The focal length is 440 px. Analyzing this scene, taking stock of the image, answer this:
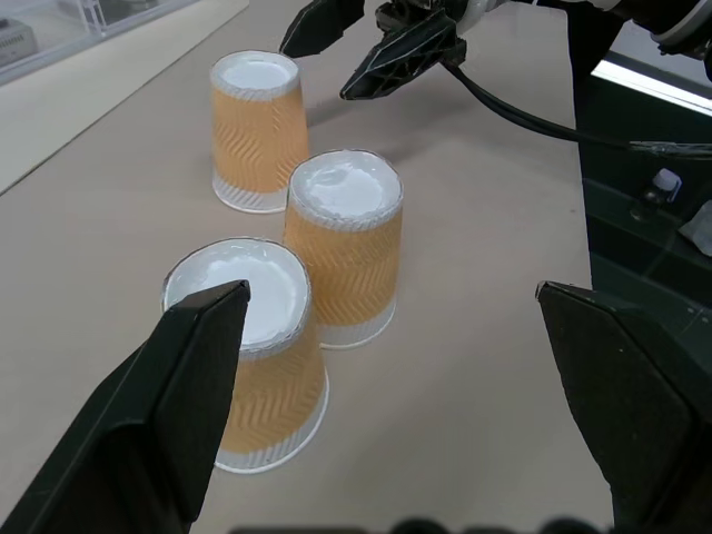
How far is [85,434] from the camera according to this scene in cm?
5.7

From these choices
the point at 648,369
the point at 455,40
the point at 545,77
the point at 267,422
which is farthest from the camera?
the point at 545,77

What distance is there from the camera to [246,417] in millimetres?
164

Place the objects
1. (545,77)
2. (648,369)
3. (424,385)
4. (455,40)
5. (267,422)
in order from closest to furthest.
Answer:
(648,369)
(267,422)
(424,385)
(455,40)
(545,77)

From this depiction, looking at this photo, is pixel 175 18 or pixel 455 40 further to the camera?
pixel 175 18

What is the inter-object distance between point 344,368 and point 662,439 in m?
0.178

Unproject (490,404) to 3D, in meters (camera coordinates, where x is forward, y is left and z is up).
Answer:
(0.223, -0.068, -0.070)

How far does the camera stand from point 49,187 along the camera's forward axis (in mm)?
302

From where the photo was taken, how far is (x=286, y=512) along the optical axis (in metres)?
0.184

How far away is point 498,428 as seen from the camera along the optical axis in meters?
0.215

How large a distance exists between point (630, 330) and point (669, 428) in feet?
0.053

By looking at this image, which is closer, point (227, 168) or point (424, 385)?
point (424, 385)

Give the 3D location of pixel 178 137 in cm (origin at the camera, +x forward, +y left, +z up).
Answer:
(34.9, 14.2, 10.5)

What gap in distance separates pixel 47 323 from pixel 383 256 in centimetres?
18.4

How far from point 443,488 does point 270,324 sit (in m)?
0.114

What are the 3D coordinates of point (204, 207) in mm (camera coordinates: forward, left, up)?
(300, 104, 42)

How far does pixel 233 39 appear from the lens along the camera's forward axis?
472 mm

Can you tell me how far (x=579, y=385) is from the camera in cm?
8.6

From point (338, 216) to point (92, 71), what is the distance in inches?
14.31

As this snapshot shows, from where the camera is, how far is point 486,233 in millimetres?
308

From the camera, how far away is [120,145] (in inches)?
13.31

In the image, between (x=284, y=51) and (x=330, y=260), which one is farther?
(x=284, y=51)

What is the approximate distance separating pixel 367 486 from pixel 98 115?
0.356m
